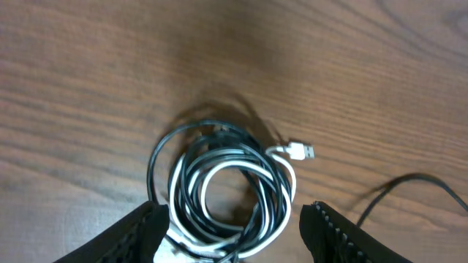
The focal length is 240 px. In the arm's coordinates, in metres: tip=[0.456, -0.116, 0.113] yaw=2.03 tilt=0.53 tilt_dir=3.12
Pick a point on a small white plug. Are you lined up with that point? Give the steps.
Small white plug: pixel (300, 150)
Where the gripper would land: (202, 174)
Gap right in the image ≈ 0.096 m
Gap up in the image ≈ 0.016 m
Image right, in the arm's axes = (cos(yaw), sin(yaw)) = (cos(2.03), sin(2.03)) = (-0.443, 0.896)
Image up, in the arm's axes = (-sin(yaw), cos(yaw)) = (-0.896, -0.443)
Move = gap right * image right + gap up * image up = 0.096 * (-0.443, 0.896) + 0.016 * (-0.896, -0.443) = (-0.057, 0.079) m
New position = tip + move = (0.456, -0.116) + (-0.057, 0.079) = (0.399, -0.037) m
Length of the move = sqrt((-0.057)^2 + 0.079^2) = 0.097 m
Lined up (within 0.02 m)? 0.097 >= 0.02, so no
